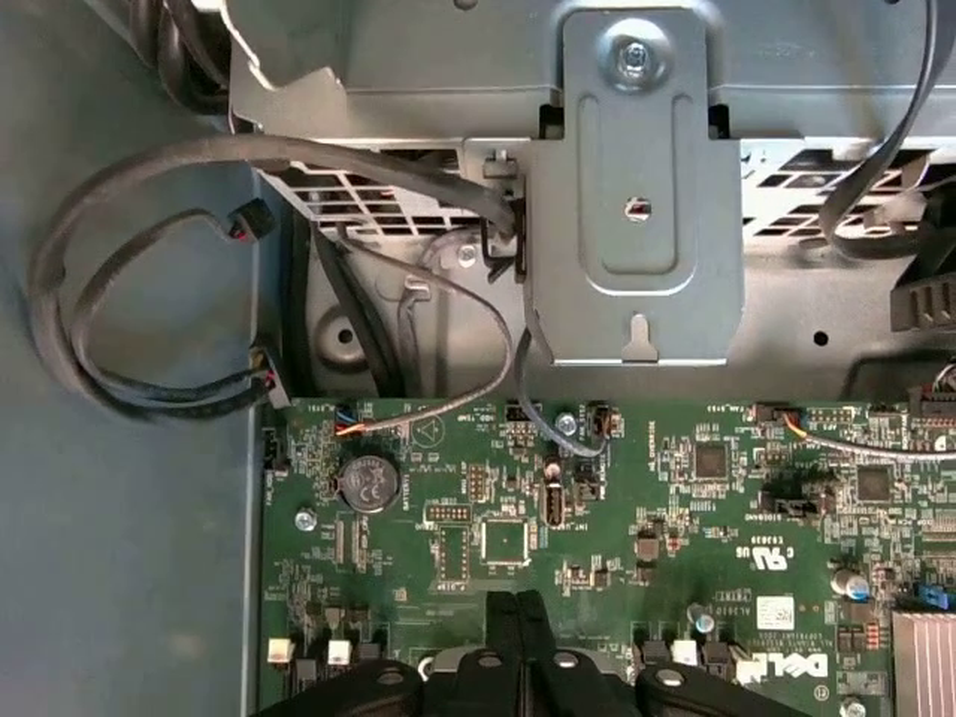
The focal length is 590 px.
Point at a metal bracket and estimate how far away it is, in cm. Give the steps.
Pixel: (635, 247)
Opposite edges: (529, 186), (738, 186)
Size in pixels = 738 − 529 = 209 px
Actual size ≈ 4.8 cm
Depth = focal length × actual size / size in pixels = 590 × 4.8 / 209 = 13.6 cm
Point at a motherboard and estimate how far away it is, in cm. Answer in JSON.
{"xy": [758, 556], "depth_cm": 21.0}
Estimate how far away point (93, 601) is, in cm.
12.9
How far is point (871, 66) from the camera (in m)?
0.137
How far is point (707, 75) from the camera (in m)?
0.138
